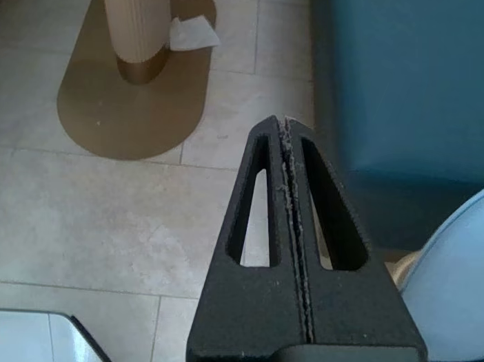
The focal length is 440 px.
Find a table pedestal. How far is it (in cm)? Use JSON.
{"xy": [132, 90], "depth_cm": 117.6}
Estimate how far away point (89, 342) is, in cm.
68.7
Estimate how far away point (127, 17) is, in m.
1.00
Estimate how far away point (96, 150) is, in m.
1.08
